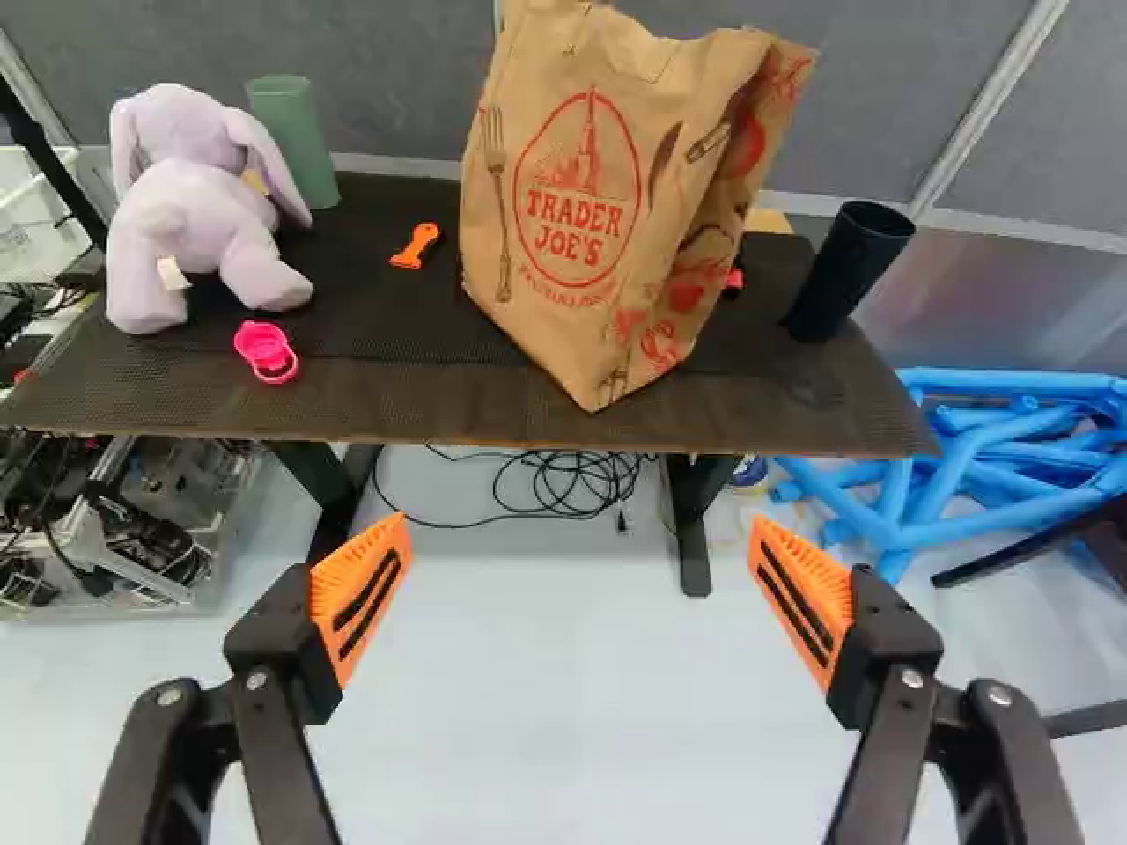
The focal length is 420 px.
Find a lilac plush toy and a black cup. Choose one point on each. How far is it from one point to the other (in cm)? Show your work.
Lilac plush toy: pixel (184, 227), depth ~ 45.3 cm
Black cup: pixel (851, 268), depth ~ 52.0 cm
Offset in the image plane ~ 77.6 cm
Depth offset = 52.0 - 45.3 = 6.7 cm
Total distance = sqrt(offset in the image plane**2 + depth offset**2) = sqrt(77.6**2 + 6.7**2) = 77.9 cm
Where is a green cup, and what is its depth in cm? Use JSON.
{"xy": [294, 141], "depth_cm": 60.9}
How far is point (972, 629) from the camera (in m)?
1.062
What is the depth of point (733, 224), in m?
0.381
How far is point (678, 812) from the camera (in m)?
0.790
